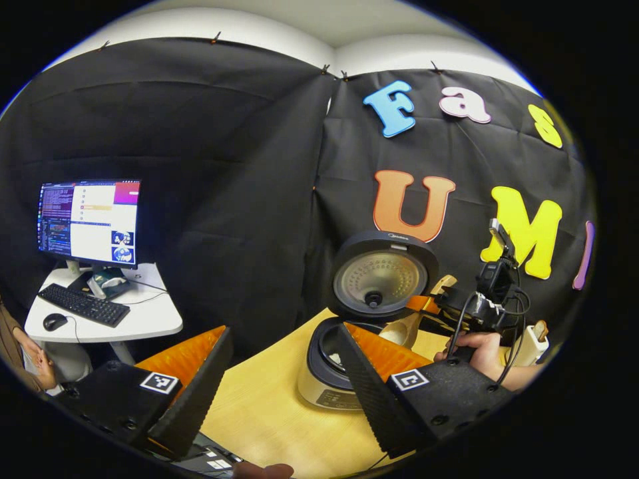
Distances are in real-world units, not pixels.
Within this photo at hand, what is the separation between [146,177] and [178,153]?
15.0cm

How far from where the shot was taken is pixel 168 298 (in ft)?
1.59

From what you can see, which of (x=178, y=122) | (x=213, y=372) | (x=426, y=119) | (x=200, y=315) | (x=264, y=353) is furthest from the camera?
(x=200, y=315)

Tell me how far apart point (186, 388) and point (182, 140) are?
813 mm

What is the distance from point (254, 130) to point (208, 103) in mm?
240

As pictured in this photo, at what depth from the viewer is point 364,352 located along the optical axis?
10.3 centimetres

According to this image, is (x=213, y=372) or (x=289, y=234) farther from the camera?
(x=289, y=234)

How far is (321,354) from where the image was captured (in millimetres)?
316

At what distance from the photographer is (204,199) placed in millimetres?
707

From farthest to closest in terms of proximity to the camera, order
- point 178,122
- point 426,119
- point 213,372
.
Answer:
point 426,119, point 178,122, point 213,372

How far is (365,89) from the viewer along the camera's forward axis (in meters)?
0.81

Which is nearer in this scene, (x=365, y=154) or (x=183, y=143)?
(x=183, y=143)

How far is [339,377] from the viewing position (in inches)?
10.42

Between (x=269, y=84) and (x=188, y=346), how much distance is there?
1.04m

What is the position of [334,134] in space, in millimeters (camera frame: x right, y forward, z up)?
(91, 904, 576)

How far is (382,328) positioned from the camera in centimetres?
43.1

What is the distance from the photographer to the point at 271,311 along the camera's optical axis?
964mm

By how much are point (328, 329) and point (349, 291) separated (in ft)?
0.34

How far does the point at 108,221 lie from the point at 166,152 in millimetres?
386

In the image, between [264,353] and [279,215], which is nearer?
[264,353]

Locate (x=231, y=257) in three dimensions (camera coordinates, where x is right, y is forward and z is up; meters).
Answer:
(-0.359, 0.811, -0.083)

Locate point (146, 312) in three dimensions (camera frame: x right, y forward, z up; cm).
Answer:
(-44.2, 38.1, -22.1)

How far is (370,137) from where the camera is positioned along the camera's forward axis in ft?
2.75
